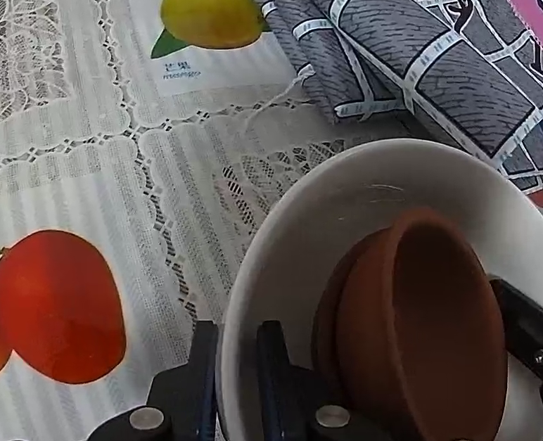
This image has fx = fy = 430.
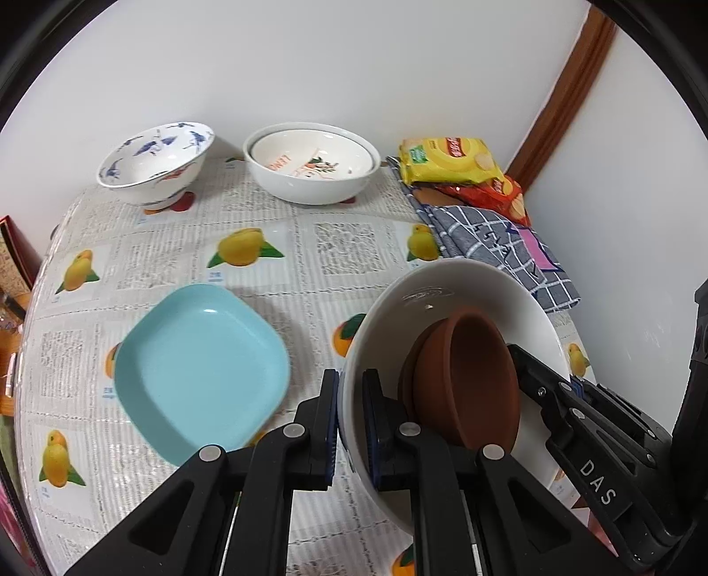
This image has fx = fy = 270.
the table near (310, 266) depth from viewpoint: 305 mm.
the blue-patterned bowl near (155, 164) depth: 307 mm.
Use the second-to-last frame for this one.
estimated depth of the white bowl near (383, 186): 124 mm.
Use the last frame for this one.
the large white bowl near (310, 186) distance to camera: 298 mm.
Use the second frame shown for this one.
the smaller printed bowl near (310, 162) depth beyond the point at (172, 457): 251 mm.
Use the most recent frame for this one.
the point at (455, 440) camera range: 82 mm.
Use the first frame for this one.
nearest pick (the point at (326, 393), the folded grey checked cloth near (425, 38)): The point at (326, 393).
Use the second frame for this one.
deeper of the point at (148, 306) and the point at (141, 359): The point at (148, 306).
